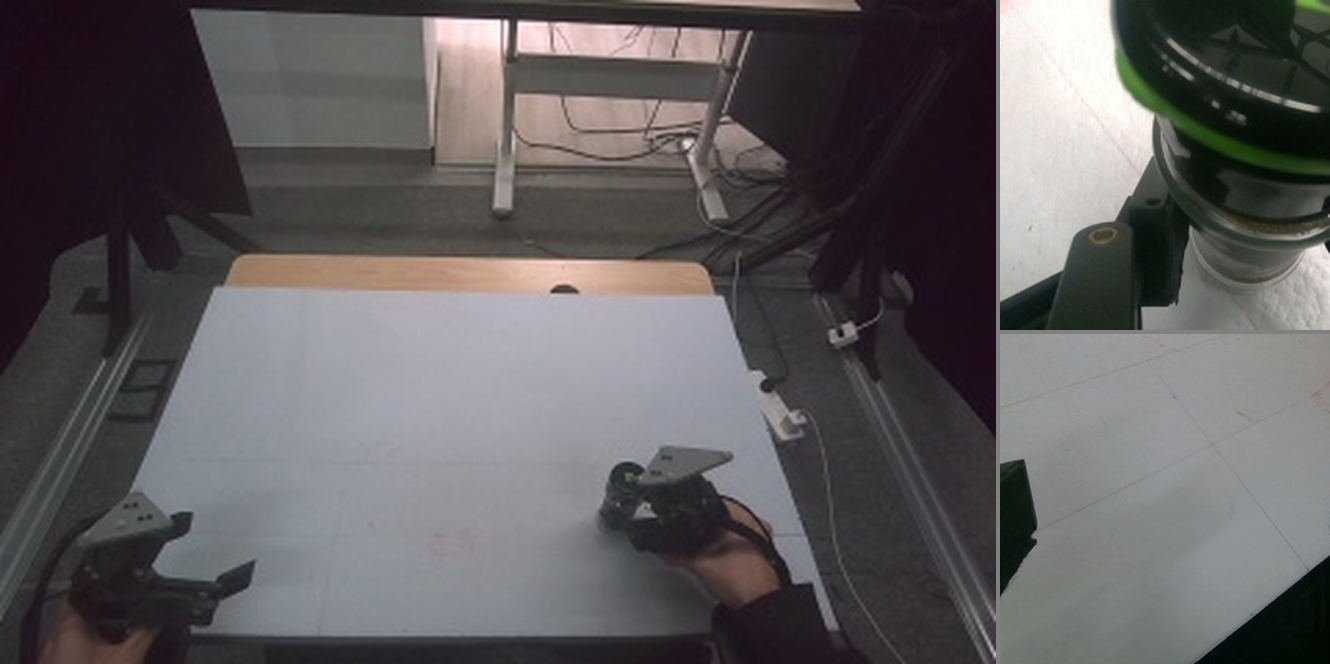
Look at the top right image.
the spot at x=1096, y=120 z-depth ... 0.164 m
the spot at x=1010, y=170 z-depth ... 0.160 m
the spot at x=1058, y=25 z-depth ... 0.190 m
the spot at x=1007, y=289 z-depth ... 0.140 m
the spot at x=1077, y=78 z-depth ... 0.175 m
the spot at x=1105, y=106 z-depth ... 0.167 m
